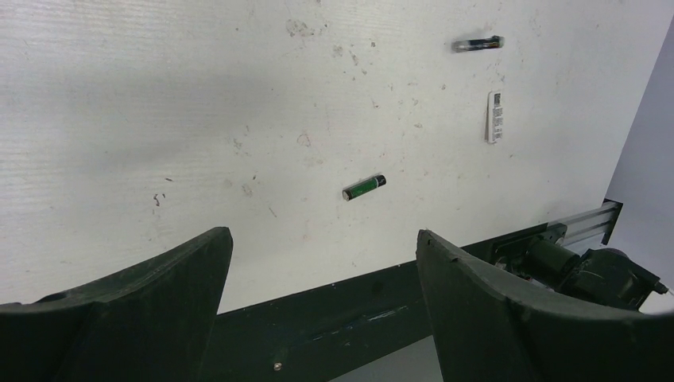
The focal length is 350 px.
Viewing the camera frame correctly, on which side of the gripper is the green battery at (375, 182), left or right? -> right
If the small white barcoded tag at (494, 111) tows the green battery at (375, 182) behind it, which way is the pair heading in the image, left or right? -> right
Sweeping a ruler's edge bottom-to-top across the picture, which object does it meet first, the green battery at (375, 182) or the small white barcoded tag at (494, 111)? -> the green battery
